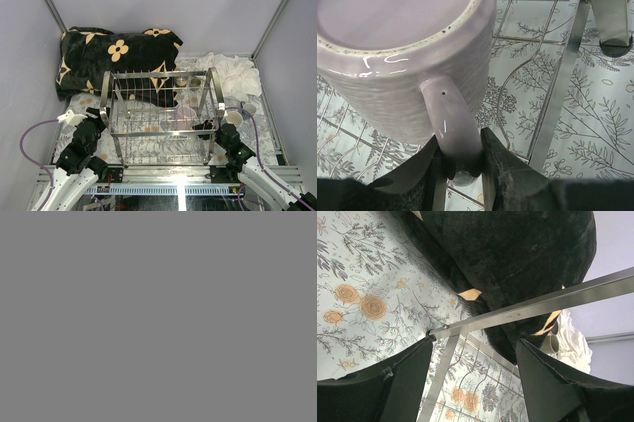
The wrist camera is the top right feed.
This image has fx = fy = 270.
What width must the gripper clear to close on the handle near x=451, y=128 (cm)? Just the number.
1.7

Guess the length of the handle near x=451, y=128. Measure in cm. Just the number.
4.4

Depth reading at the mug near x=393, y=36 (cm)? Just the number.
10.5

